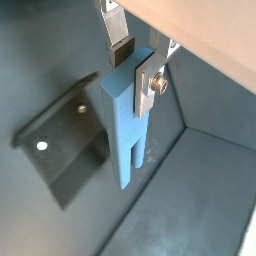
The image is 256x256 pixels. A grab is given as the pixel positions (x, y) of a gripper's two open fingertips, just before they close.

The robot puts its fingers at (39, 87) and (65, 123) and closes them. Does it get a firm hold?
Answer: Yes

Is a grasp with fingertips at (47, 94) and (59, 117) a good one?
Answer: Yes

